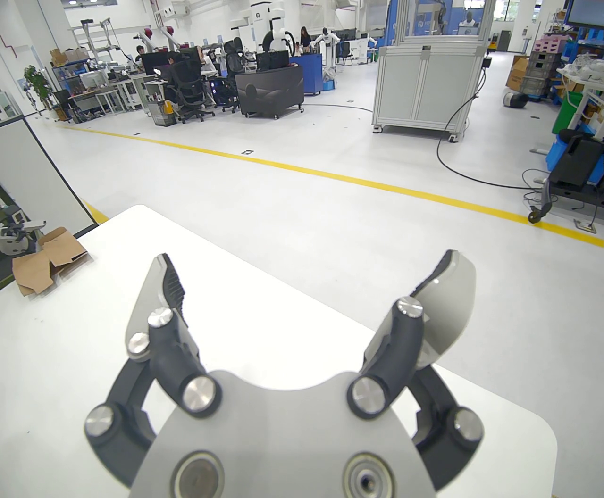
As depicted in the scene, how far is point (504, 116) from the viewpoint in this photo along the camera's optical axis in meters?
2.881

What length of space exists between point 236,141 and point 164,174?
0.989 meters

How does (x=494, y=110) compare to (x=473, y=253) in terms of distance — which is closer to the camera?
(x=473, y=253)

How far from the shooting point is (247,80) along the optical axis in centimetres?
311.7

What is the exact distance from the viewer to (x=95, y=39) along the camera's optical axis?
12.521 ft

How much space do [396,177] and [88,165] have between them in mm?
3538

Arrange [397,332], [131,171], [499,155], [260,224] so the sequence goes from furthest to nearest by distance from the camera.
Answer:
[131,171] → [499,155] → [260,224] → [397,332]

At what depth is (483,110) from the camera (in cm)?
314.8

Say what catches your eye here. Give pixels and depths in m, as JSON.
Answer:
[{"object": "carton", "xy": [48, 265], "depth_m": 0.486}]

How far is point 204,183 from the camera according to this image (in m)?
2.078

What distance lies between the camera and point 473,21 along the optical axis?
6.430ft

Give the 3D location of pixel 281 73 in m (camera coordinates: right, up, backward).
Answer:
(-0.160, 2.321, -3.079)

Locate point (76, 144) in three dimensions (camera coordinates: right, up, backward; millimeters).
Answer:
(-3140, 1367, -3065)

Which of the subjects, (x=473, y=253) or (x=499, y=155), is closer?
(x=473, y=253)

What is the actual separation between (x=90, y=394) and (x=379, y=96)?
3113mm

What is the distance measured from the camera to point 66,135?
11.147 ft

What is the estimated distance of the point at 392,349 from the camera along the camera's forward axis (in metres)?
0.065

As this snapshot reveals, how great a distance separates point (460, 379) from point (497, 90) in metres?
6.252
